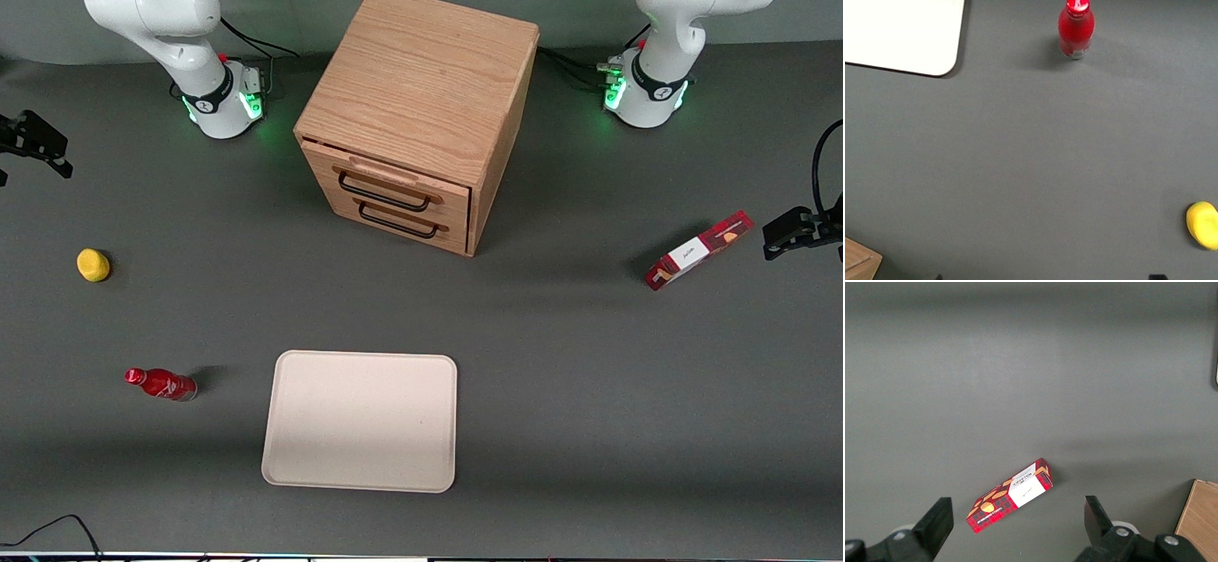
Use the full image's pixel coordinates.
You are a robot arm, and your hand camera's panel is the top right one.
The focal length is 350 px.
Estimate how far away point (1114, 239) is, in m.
0.62
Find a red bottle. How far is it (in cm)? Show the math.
Location: (1076, 24)
Endpoints: (1058, 25), (1094, 25)
Apparent size = 1094 - 1058 = 36 px
Actual size ~ 5.1 cm
Distance = focal length * actual size / apparent size = 350 * 5.1 / 36 = 49.6 cm
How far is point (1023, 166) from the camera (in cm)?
61.4
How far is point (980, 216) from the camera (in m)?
0.62
